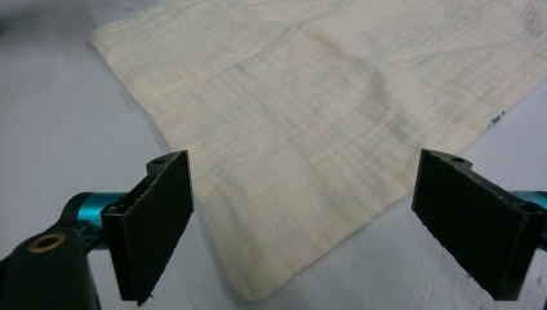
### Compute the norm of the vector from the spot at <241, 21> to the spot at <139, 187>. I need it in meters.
roughly 0.219m

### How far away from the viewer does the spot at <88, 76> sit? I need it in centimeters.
roughly 23.4cm

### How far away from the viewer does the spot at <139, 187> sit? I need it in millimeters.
roughly 75mm

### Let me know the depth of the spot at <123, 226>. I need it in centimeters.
roughly 6.2cm

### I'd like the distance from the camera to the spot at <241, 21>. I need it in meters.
roughly 0.252m

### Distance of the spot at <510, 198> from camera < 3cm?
no

